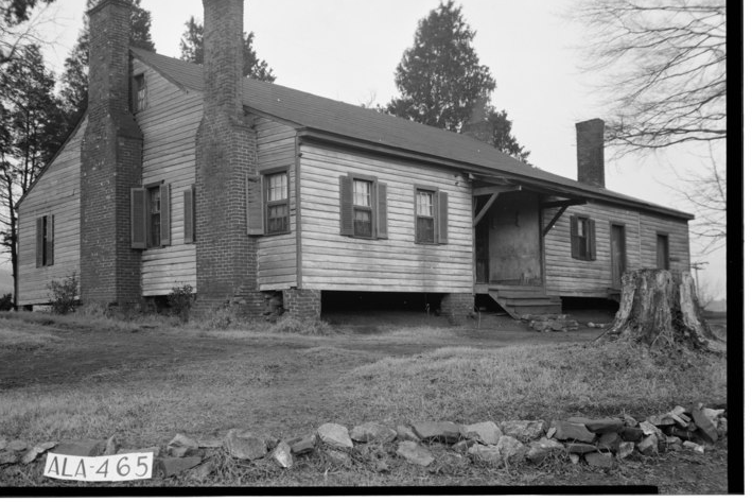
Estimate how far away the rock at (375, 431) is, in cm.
576.6
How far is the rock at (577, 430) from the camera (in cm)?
588.7
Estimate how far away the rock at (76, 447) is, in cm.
547.7
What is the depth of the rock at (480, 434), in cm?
590.2
